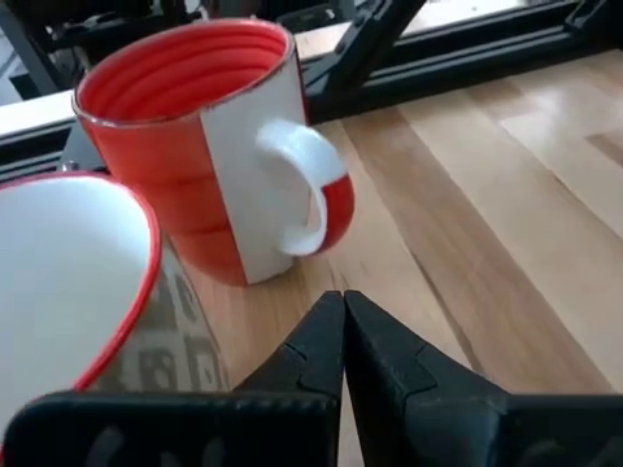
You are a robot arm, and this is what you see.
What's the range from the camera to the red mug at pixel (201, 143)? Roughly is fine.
From where the picture was taken, the red mug at pixel (201, 143) is about 139 mm away.
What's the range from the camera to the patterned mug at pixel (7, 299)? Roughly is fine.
From where the picture was taken, the patterned mug at pixel (7, 299) is about 115 mm away.
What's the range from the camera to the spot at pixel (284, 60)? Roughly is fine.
From where the picture was taken, the spot at pixel (284, 60) is about 147 mm away.
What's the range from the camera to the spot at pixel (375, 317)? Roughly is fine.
From where the picture was taken, the spot at pixel (375, 317) is about 87 mm away.
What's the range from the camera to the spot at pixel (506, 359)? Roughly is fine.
From where the picture was taken, the spot at pixel (506, 359) is about 167 mm away.
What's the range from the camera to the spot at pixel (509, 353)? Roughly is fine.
From where the picture was taken, the spot at pixel (509, 353) is about 169 mm away.
